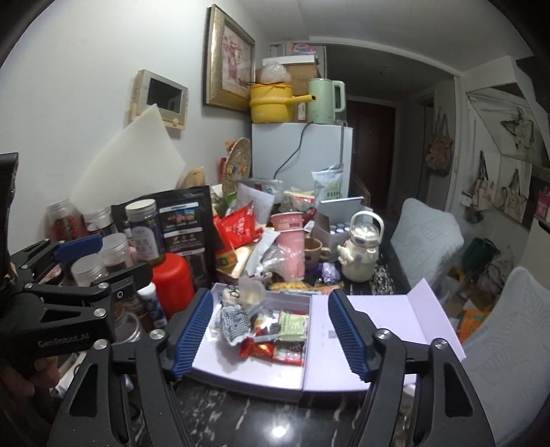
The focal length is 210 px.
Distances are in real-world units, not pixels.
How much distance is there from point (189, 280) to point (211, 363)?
6.64 inches

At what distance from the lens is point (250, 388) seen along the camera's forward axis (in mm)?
265

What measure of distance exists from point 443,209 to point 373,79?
6.060 ft

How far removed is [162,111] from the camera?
1.558ft

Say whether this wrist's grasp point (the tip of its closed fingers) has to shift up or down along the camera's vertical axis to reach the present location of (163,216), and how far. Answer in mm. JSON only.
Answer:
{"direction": "up", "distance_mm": 75}

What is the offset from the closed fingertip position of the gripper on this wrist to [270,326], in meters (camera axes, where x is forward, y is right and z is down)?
(0.238, -0.002, 0.135)

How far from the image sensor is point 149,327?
1.089 ft

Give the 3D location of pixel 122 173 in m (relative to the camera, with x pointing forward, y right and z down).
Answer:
(0.403, -0.358, -0.147)

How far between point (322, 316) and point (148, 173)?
547 mm

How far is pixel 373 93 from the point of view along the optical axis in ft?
8.642

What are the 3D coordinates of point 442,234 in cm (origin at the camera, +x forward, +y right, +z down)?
(50.4, 53.9, 0.0)

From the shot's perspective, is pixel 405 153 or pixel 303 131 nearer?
pixel 303 131

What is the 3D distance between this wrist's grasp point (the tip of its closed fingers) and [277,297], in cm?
33.9

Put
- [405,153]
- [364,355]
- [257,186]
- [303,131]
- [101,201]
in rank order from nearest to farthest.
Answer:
[364,355] → [101,201] → [257,186] → [303,131] → [405,153]

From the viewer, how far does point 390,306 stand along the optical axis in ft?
1.212

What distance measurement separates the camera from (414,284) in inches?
21.12

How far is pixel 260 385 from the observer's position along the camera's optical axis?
0.253m

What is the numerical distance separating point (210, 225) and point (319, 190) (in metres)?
0.377

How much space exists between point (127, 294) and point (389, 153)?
13.431ft

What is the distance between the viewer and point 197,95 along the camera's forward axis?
0.641 metres

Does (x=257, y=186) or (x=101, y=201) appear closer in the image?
(x=101, y=201)

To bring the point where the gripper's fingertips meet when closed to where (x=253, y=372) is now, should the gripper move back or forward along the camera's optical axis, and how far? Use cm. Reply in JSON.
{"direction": "forward", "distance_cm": 19.1}

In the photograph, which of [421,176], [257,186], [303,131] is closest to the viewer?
[257,186]

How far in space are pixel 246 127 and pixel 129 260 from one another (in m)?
1.061

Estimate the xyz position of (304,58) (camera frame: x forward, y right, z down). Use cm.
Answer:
(88.2, 19.0, -99.7)

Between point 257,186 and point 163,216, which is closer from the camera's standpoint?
point 163,216

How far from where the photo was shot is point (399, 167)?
10.098ft
